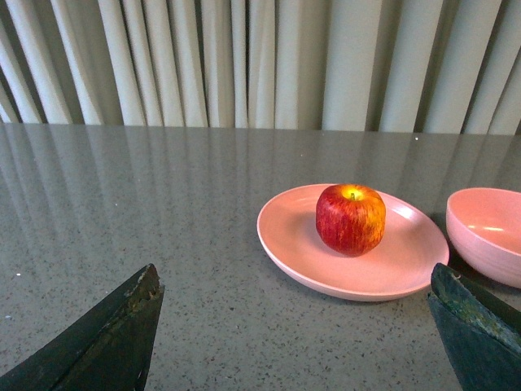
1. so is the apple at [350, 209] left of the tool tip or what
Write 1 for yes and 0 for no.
0
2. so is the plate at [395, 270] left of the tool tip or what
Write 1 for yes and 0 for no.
0
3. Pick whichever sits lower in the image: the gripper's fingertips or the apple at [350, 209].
The gripper's fingertips.
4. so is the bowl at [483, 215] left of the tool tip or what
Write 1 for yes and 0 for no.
0
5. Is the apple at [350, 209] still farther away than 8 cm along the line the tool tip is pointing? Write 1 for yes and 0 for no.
1
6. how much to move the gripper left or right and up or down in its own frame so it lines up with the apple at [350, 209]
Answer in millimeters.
Right 76 mm, down 92 mm.
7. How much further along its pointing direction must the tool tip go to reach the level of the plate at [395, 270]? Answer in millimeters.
164 mm.
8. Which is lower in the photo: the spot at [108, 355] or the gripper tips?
The spot at [108, 355].
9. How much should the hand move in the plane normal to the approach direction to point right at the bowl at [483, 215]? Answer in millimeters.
Right 250 mm, down 132 mm.
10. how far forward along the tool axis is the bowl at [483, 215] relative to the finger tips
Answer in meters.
0.235 m.
